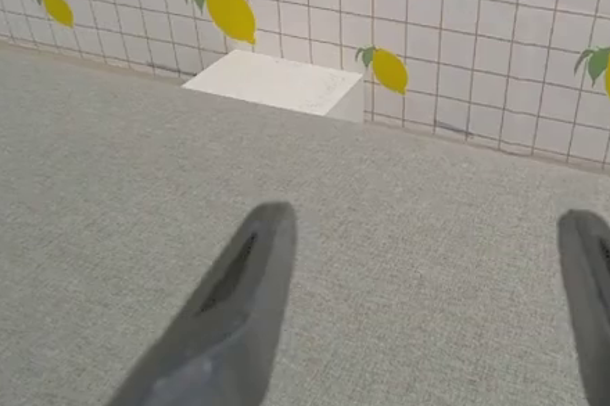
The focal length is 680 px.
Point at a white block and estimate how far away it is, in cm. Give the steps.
Location: (298, 86)
Edges: (207, 68), (360, 99)
Apparent span = √((360 - 207)² + (99 - 68)²) = 156 px
Actual span ≈ 24.0 cm
Distance from the camera = focal length × actual span / apparent span = 680 × 24.0 / 156 = 104.6 cm
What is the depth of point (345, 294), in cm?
29.9
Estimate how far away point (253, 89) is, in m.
0.958
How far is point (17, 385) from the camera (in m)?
0.252
